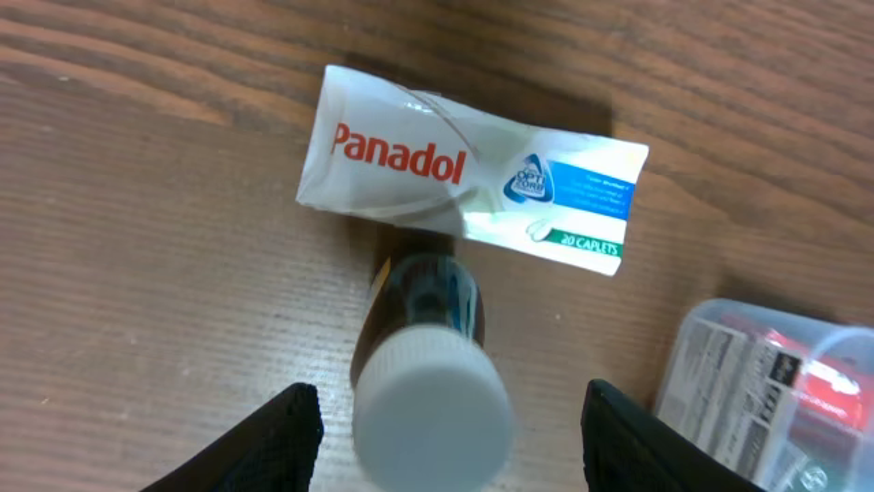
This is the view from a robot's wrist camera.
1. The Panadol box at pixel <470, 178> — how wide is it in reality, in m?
approximately 0.04 m
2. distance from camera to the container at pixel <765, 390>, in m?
approximately 0.15 m
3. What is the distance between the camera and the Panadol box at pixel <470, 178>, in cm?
approximately 15 cm
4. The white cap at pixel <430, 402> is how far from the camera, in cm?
approximately 8 cm
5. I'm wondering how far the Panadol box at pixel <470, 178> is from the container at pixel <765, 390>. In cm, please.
approximately 12 cm
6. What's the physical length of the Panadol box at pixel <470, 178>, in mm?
approximately 118 mm
